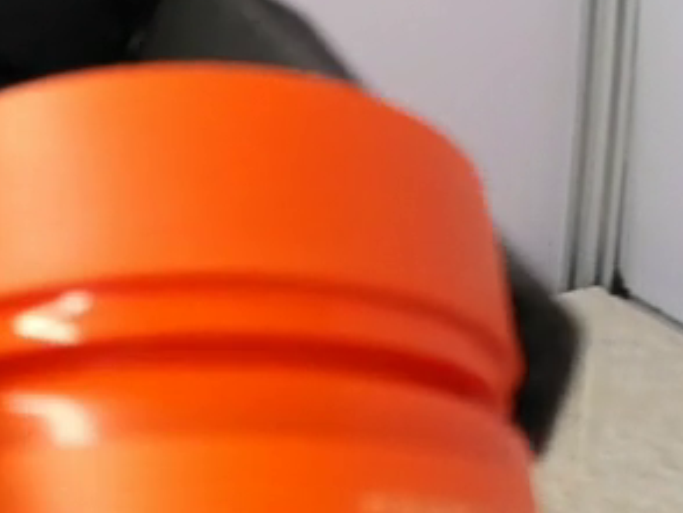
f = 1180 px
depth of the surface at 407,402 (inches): 2.9
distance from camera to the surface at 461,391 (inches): 3.2
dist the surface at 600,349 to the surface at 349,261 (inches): 29.7
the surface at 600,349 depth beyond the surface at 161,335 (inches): 29.0
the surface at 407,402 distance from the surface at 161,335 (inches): 0.6
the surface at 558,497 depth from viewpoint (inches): 24.9
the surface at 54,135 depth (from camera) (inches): 2.9
